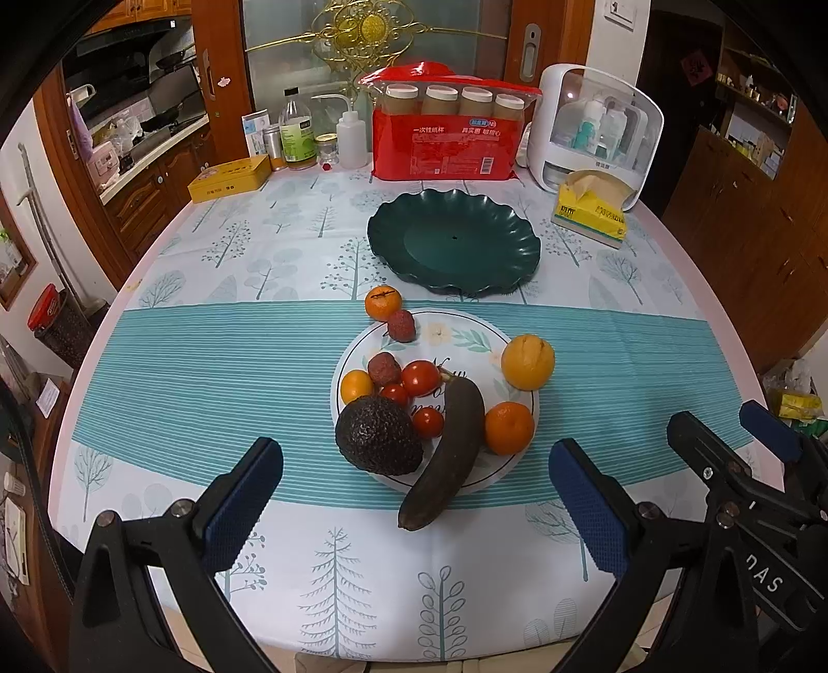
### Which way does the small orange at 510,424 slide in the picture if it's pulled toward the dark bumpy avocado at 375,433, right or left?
left

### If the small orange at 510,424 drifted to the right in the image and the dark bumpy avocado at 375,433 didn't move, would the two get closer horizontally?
no

